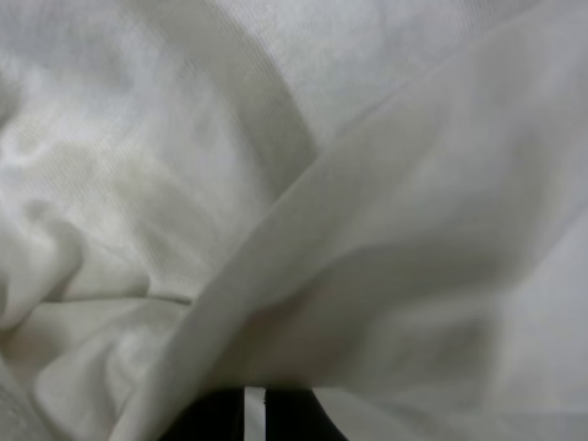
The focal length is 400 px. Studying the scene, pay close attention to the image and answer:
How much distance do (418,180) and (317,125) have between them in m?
0.02

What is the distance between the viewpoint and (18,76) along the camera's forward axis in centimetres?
6.4

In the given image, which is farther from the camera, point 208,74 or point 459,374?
point 459,374

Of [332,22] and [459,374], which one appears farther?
[459,374]

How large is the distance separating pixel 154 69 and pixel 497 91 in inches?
2.34

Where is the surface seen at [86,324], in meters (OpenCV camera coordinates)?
(-0.038, 0.019, 0.069)

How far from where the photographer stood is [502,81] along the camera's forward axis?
0.239ft

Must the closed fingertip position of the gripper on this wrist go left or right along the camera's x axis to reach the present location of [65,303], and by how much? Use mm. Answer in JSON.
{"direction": "left", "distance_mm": 34}

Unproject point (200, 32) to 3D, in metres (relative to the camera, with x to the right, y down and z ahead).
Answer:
(-0.016, -0.032, 0.066)

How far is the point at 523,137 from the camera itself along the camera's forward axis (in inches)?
2.95

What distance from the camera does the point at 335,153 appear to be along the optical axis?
7.1 centimetres

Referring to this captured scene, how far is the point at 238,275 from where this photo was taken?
0.234 ft

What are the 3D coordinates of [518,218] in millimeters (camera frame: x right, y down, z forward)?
(42, 0, 79)

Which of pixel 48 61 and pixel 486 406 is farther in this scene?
pixel 486 406

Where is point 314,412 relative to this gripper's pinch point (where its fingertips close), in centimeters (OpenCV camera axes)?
(1.3, -0.4, -3.2)

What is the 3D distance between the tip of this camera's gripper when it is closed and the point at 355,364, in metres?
0.03

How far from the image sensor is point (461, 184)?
2.95 inches

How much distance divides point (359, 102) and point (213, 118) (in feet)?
0.09

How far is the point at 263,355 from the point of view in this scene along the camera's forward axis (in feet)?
0.25

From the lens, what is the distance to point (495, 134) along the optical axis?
74 millimetres

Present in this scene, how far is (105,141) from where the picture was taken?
0.07 meters

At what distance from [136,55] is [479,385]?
0.10 m
